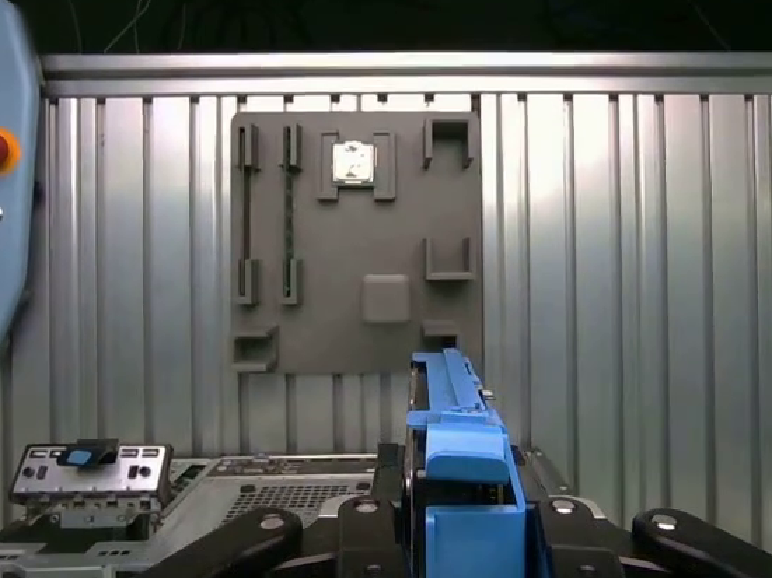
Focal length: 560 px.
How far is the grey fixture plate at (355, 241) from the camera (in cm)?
46.8
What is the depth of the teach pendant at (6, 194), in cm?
44.9
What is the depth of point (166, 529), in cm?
32.9
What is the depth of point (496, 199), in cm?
47.4
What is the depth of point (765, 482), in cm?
47.5
